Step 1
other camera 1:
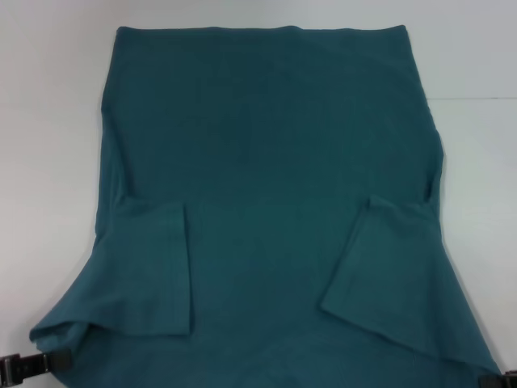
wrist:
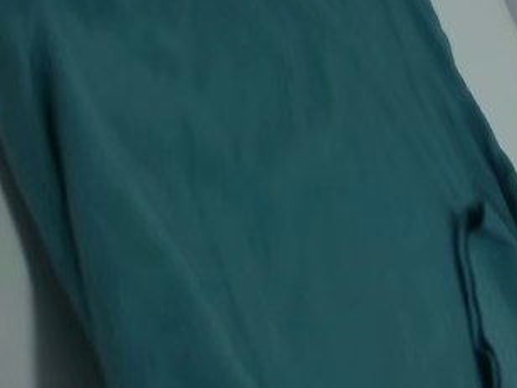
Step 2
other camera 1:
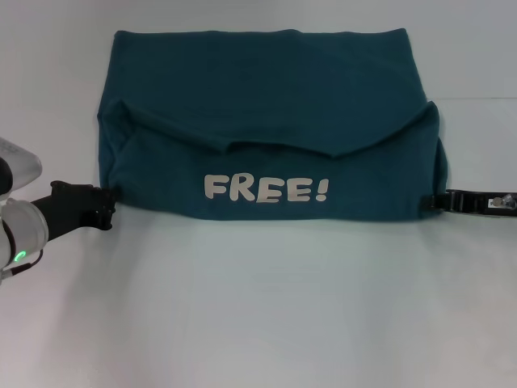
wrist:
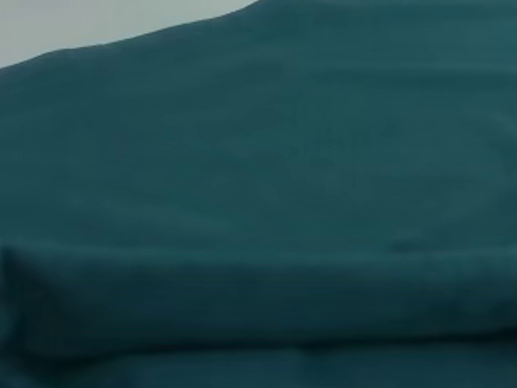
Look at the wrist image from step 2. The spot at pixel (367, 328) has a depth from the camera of 32.0 centimeters.
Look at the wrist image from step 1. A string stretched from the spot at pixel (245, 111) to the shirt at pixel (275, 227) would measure 5.3 centimeters.
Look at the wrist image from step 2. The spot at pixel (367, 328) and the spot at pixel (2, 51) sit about 31.7 centimeters from each other.
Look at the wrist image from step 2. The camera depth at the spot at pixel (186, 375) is 30.7 centimeters.
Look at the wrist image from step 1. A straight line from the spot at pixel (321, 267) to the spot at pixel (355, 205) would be 6.4 centimeters long.
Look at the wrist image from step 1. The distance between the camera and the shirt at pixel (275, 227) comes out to 38.1 centimeters.
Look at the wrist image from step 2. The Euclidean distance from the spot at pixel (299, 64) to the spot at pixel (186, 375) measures 25.2 centimeters.
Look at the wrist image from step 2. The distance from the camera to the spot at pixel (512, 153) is 43.6 centimeters.
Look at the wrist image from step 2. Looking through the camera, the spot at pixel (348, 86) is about 50.0 centimeters away.
